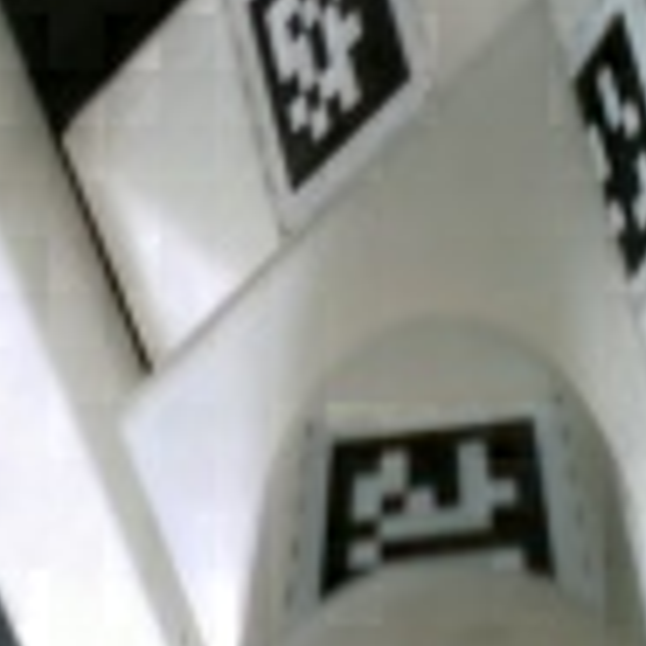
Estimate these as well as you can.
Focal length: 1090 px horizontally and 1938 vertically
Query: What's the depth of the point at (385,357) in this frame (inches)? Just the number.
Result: 4.6
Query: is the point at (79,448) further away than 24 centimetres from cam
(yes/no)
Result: No.
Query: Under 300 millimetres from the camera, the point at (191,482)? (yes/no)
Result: Yes.
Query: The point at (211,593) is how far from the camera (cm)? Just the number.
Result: 13.1
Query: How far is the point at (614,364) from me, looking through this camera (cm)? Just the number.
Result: 12.4
